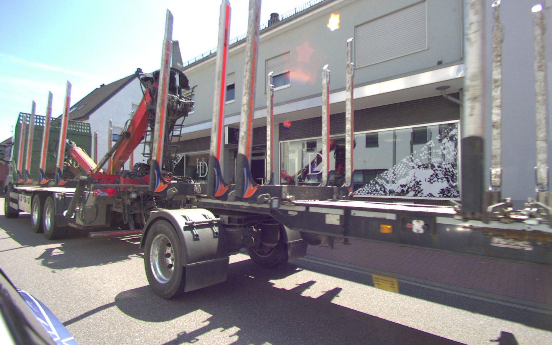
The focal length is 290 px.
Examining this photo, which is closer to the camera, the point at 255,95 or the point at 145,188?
the point at 255,95

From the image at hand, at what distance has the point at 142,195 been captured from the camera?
5441 millimetres

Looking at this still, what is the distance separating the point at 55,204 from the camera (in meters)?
7.32

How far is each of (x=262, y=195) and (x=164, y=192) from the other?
2282 millimetres

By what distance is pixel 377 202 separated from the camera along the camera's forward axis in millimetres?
2866

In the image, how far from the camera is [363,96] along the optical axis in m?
4.38

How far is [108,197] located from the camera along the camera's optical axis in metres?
5.62

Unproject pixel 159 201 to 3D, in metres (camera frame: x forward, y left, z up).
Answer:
(5.49, 2.16, -0.57)

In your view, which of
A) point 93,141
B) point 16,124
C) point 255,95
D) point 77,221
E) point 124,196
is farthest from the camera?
point 93,141

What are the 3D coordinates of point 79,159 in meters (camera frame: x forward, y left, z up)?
(9.94, 6.68, 0.39)

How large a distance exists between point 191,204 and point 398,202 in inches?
198

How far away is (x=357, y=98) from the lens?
440cm

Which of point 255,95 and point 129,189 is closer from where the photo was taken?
point 255,95

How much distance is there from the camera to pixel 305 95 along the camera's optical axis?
2333mm

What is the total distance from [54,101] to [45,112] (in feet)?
14.1

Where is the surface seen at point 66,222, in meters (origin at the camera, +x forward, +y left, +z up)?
(6.10, 4.36, -1.06)

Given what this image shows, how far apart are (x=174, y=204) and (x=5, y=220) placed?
27.9ft

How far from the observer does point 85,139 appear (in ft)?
38.0

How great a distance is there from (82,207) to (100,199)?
0.45 m

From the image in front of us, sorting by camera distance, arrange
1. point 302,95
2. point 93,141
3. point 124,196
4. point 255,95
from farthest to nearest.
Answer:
point 93,141
point 124,196
point 255,95
point 302,95

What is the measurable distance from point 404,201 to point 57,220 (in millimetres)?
7529

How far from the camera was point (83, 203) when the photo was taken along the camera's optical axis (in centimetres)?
562

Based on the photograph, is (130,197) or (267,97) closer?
(267,97)
